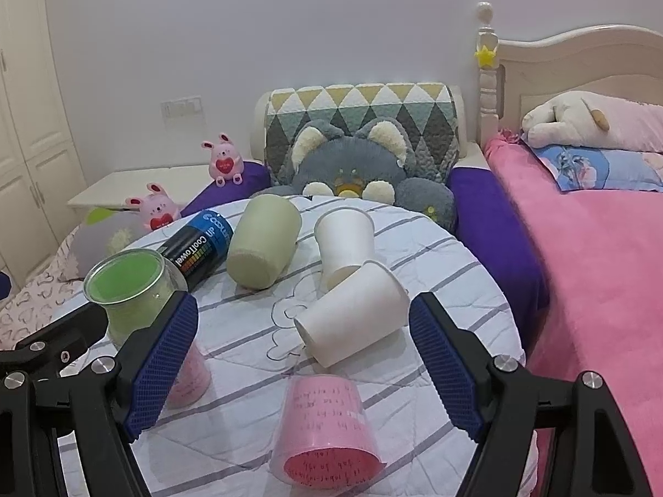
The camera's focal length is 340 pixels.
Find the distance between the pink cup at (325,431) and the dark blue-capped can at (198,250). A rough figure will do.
Around 275 mm, point to point.
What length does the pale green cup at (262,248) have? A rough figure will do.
I'd say 121 mm.
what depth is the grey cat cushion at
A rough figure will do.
That's 969 mm.
